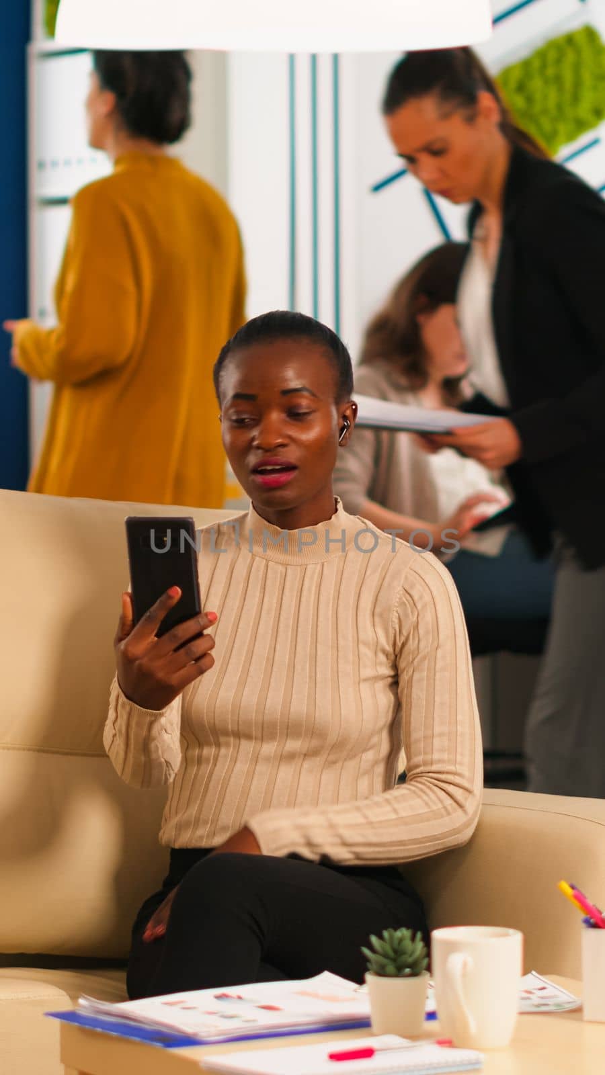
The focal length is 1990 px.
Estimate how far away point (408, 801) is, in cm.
218.9
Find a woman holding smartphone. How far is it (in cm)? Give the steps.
Position in the image: (293, 699)
Edges: (282, 973), (309, 322)
Size in pixels = sqrt((309 - 282)^2 + (973 - 322)^2) = 652 px
Actual size: about 75.4 cm
Distance from the camera = focal length * actual size / size in pixels = 1990 * 75.4 / 652 = 230.1 cm
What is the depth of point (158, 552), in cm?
221.8
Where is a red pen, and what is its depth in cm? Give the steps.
Position in the image: (388, 1048)
Edges: (327, 1058), (451, 1040)
Size in pixels = sqrt((451 - 327)^2 + (1058 - 1040)^2) = 125 px
Actual size: about 10.2 cm
Distance from the camera = focal length * actual size / size in pixels = 1990 * 10.2 / 125 = 162.4 cm
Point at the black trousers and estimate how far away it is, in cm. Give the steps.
Position in the image: (265, 922)
Edges: (134, 940), (420, 900)
Size in pixels = sqrt((420 - 134)^2 + (940 - 900)^2) = 289 px
Actual size: about 29.6 cm
Distance from the camera = focal length * actual size / size in pixels = 1990 * 29.6 / 289 = 203.8 cm
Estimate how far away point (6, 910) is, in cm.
246.2
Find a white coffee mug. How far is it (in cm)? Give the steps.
Position in the image: (477, 983)
Edges: (474, 926), (480, 1048)
Size in pixels = sqrt((480 - 474)^2 + (1048 - 926)^2) = 122 px
Actual size: about 10.4 cm
Distance from the camera = focal length * actual size / size in pixels = 1990 * 10.4 / 122 = 169.6 cm
